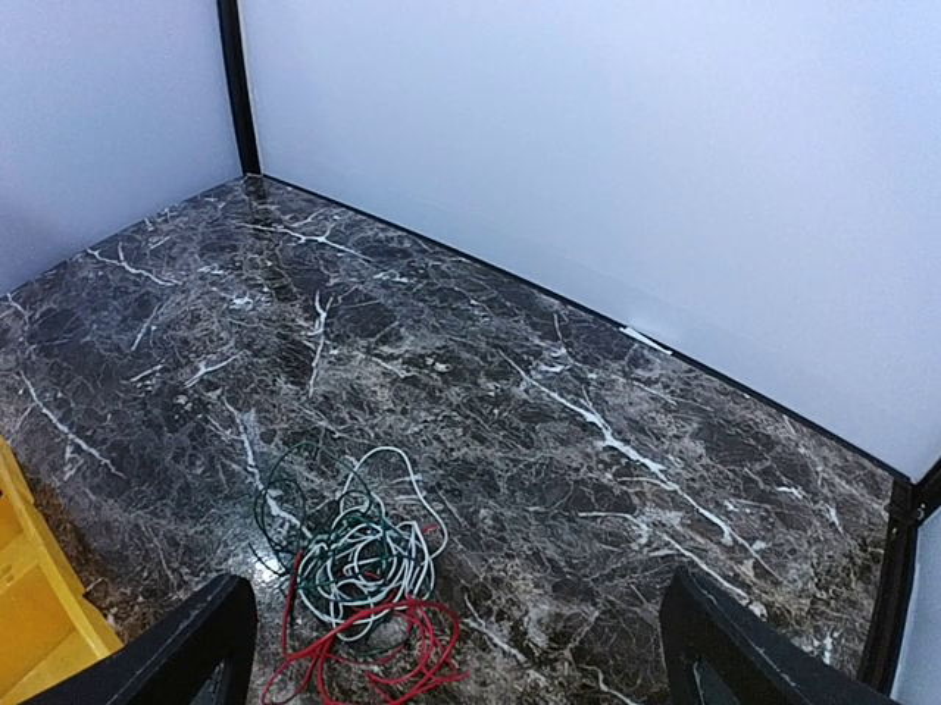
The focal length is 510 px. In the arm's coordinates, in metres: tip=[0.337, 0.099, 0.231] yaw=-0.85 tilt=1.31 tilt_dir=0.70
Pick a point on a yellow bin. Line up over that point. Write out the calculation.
Yellow bin: pixel (56, 610)
Going straight down, the gripper lands: below the picture
Offset right in the picture ≈ -0.271 m
Offset up in the picture ≈ 0.031 m
Picture right, in the arm's axes = (cos(yaw), sin(yaw)) = (cos(-0.85), sin(-0.85)) = (0.660, -0.751)
Picture up, in the arm's axes = (-sin(yaw), cos(yaw)) = (0.751, 0.660)
Move = offset right · picture right + offset up · picture up = -0.271 · (0.660, -0.751) + 0.031 · (0.751, 0.660) = (-0.156, 0.224) m
Target = tip + move = (0.337, 0.099) + (-0.156, 0.224) = (0.181, 0.323) m
Distance to move = √((-0.156)² + 0.224²) = 0.273 m
Lined up before moving (within 0.02 m)? 0.273 ≥ 0.02, so no
